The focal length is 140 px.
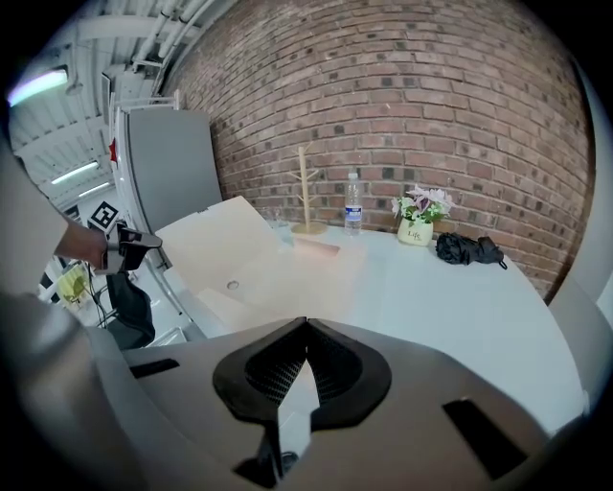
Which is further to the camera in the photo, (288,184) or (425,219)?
(288,184)

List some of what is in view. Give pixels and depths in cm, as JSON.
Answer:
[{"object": "raised cover", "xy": [215, 234], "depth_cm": 39.3}]

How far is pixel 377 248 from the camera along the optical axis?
0.445 m

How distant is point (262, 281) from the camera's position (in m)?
0.353

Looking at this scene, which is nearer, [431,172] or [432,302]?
[432,302]

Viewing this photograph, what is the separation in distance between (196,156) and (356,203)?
0.924 meters

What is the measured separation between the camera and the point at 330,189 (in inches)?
23.58

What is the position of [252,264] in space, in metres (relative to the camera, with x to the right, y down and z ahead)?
(-0.164, 0.055, 0.423)

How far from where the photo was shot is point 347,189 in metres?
0.481

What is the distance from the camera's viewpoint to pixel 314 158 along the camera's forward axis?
0.568m

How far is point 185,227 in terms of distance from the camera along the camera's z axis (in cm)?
34.6

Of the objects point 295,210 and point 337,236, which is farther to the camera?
point 295,210

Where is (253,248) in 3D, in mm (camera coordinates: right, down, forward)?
(-170, 9, 450)

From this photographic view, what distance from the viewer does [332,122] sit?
464 mm

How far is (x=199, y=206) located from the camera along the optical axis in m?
0.749

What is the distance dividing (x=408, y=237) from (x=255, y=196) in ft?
2.657

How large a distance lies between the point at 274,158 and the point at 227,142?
41.1cm

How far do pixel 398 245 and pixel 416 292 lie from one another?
0.728ft
